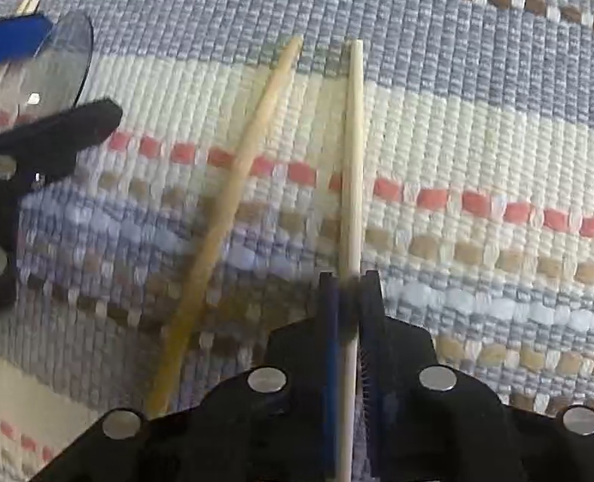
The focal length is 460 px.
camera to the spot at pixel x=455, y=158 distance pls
14 centimeters
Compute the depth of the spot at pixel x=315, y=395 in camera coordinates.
8 centimeters
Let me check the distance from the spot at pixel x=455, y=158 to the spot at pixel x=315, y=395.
9 centimeters
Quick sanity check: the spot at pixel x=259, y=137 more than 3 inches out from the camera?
Yes
